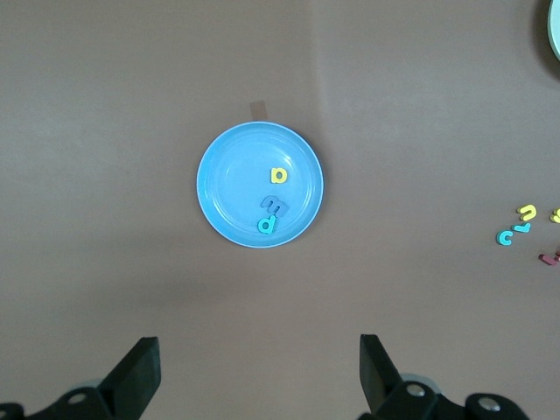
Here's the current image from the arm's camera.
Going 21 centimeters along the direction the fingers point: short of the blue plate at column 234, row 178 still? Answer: Yes.
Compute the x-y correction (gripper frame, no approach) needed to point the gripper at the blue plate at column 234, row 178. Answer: 68 millimeters left, 84 millimeters up.
